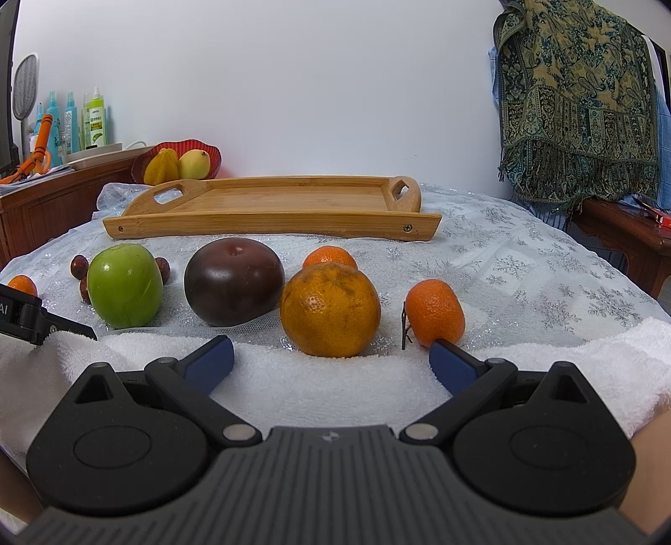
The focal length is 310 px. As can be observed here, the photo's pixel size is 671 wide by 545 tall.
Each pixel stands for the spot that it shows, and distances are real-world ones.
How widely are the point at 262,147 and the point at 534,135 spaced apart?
66.0 centimetres

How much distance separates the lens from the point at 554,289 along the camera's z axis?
21.6 cm

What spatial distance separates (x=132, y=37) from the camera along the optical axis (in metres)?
0.61

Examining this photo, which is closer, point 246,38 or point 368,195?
point 368,195

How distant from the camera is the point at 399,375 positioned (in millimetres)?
134

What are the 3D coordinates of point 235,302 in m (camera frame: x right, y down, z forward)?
(-0.055, 0.020, 0.170)

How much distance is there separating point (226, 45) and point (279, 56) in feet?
0.51

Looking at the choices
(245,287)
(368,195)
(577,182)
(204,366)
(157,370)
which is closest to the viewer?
(157,370)

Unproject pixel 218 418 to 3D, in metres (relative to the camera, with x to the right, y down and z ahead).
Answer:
(-0.025, 0.034, 0.060)

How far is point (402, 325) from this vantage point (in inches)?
6.90

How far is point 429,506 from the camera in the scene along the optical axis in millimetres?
36

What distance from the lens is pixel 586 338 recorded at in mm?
158

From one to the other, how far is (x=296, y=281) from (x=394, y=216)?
15.0cm

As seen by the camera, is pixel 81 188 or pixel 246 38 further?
pixel 246 38

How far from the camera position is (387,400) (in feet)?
0.39

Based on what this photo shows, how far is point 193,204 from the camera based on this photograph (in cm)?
41.7

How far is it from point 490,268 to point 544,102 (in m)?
0.56

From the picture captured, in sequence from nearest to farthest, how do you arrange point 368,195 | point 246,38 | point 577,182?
point 368,195, point 577,182, point 246,38

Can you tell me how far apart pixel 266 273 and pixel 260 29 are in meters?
0.77

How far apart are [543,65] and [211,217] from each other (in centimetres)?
76.0

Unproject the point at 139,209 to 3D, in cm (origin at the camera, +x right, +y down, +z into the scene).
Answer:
(-25.0, -7.6, 34.5)

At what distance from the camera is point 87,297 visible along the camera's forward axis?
193 mm
